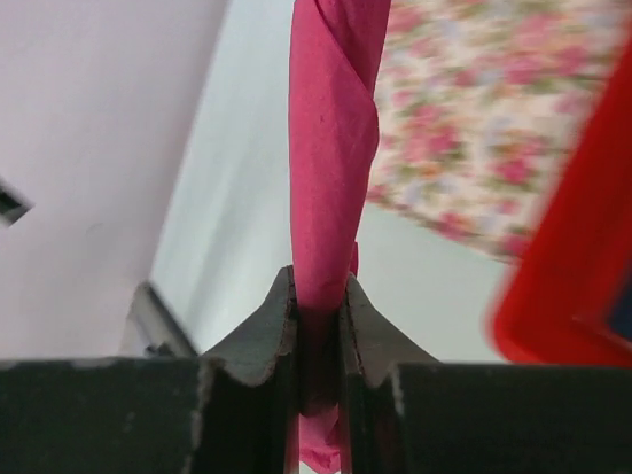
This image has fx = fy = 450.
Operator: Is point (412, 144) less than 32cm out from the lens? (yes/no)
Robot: No.
